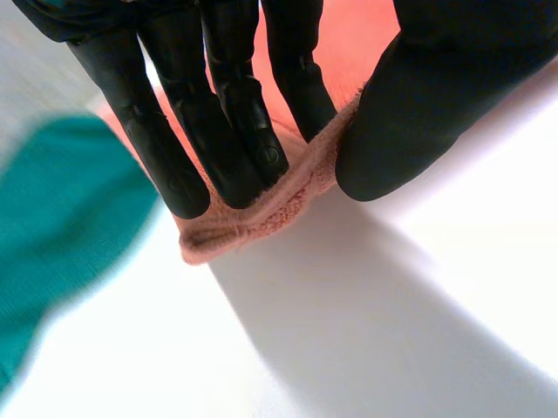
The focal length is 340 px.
- What's farther from the viewpoint: pixel <5, 90> or pixel <147, 184>? Answer in a sentence.
- My answer is pixel <5, 90>.
- How long would a straight line from pixel <22, 142> to pixel <214, 392> be, in cm? Answer in a sentence.
- It comes to 29.0 cm.
- Is the gap between the camera and pixel <22, 142> smaller than 13 cm? Return a boolean.
- False
- depth of pixel <82, 376>
Measure in cm. Answer in a sentence.
- I'd say 22.1 cm.
- Of pixel <214, 392> and pixel <107, 284>, which is a longer way from the camera? Tell me briefly.
- Pixel <107, 284>.
